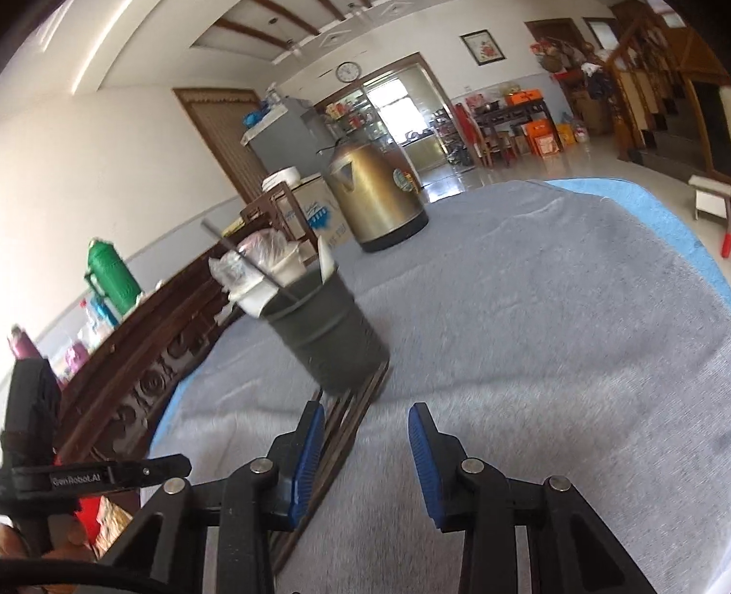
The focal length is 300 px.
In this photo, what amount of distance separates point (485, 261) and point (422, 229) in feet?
0.774

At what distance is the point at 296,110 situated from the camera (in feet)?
8.213

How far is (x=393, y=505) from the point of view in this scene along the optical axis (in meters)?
0.145

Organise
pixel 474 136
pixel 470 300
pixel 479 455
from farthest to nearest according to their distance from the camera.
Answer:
pixel 474 136, pixel 470 300, pixel 479 455

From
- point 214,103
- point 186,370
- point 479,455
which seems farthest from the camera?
point 214,103

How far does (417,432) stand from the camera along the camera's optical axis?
96 mm

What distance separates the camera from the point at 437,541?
112 mm

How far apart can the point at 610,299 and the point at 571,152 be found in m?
3.805

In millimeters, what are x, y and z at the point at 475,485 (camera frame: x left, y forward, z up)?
(-28, 61, -47)

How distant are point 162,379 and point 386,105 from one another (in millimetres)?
4597

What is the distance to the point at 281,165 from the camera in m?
2.738

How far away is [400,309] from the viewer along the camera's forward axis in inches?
13.31

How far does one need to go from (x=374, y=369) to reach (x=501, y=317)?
0.391 ft

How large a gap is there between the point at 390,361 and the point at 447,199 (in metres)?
0.502

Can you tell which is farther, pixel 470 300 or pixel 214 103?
pixel 214 103

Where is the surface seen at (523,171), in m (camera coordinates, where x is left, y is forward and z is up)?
(-1.679, 2.695, 1.399)

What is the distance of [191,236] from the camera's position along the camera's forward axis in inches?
71.28

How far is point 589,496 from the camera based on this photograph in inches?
3.47

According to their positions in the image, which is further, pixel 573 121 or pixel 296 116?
pixel 573 121

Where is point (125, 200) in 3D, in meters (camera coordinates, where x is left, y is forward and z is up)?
(1.507, 1.366, 0.670)

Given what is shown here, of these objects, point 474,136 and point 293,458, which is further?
point 474,136

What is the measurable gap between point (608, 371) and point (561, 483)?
131 millimetres

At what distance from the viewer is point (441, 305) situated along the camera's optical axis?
0.302 m
